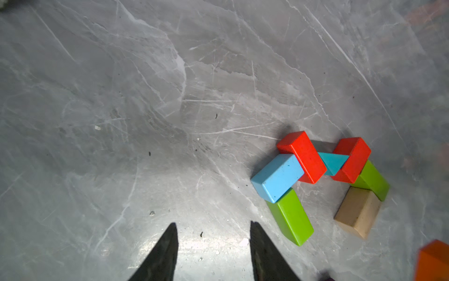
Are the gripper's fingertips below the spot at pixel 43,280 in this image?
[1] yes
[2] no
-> [2]
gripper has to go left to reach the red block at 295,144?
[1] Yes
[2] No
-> [2]
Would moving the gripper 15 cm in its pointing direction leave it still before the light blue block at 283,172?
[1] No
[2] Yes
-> [1]
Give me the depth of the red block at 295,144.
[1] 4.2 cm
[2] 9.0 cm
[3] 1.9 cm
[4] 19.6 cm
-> [4]
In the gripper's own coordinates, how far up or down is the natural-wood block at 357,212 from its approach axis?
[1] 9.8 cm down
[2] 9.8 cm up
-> [1]
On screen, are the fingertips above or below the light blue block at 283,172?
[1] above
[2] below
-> [2]
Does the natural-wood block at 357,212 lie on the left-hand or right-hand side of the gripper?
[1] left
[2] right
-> [2]
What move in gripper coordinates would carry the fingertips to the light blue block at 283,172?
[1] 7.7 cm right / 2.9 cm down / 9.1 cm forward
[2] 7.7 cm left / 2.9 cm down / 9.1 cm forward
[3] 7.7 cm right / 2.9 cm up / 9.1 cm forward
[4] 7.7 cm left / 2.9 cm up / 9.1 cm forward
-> [1]
